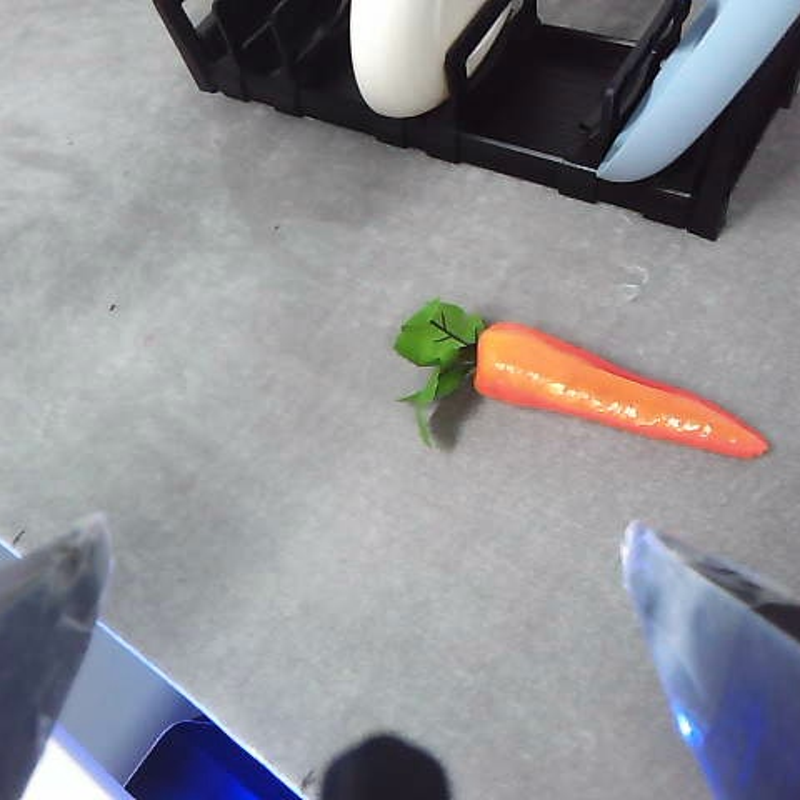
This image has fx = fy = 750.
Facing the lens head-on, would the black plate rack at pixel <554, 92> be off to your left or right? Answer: left
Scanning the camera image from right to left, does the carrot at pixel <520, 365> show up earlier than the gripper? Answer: yes
